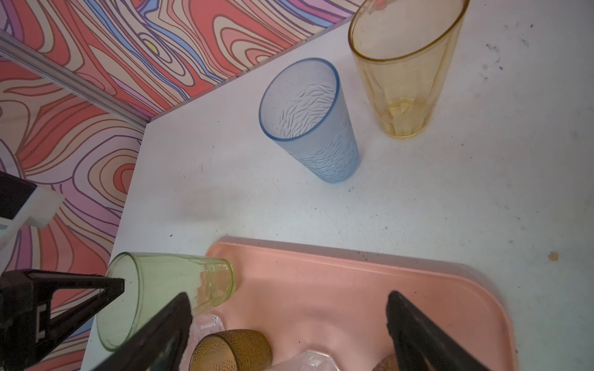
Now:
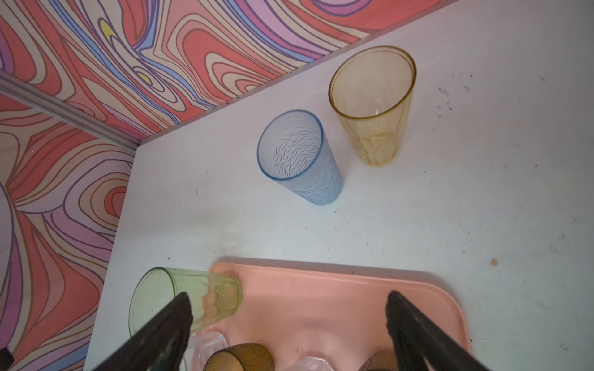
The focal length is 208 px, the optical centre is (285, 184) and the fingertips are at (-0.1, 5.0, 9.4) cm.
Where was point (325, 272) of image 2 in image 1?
[334, 258]
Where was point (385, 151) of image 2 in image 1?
[413, 119]
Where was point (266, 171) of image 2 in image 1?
[269, 132]
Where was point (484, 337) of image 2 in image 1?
[535, 349]
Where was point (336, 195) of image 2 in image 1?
[352, 171]
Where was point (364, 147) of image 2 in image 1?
[389, 110]
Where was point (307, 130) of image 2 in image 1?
[320, 89]
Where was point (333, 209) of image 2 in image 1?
[347, 188]
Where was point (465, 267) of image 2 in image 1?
[512, 261]
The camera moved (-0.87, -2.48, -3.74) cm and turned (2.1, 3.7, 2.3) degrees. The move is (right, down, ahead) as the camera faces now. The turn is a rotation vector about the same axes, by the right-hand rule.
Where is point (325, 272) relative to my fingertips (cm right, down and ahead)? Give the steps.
Same point in image 1: (334, 258)
Lens distortion: small
Without the rotation = (334, 258) rotated by (-2.1, -3.7, -2.3) degrees = (324, 264)
Disparity in y = 264 - 272 = -8 px, too small to triangulate
Depth by eye ≈ 29.1 cm
Right of the camera ≈ 5.7 cm
Down from the camera ≈ 11.6 cm
From the fingertips = (right, down, depth) - fingertips = (5.7, 11.6, 29.1) - (-0.1, 5.0, 9.4) = (5.8, 6.6, 19.7) cm
Between the fingers? no
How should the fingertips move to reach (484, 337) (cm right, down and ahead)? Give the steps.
Same point in image 1: (535, 349)
Lens distortion: small
Without the rotation = (535, 349) rotated by (-2.1, -3.7, -2.3) degrees = (517, 340)
Disparity in x = 517 - 484 = 33 px
Pixels from centre = 517 - 285 = 232 px
Depth = (focal length · move right - pixels from centre · move ahead) / disparity = (208 · (-0.87) - 232 · (-3.74)) / 33 = (-180.96 - (-867.68)) / 33 = 686.72 / 33 = 20.8 cm
Right of the camera ≈ 20.1 cm
Down from the camera ≈ 14.4 cm
From the fingertips = (right, down, depth) - fingertips = (20.1, 14.4, 20.8) - (-0.1, 5.0, 9.4) = (20.2, 9.4, 11.4) cm
Between the fingers? no
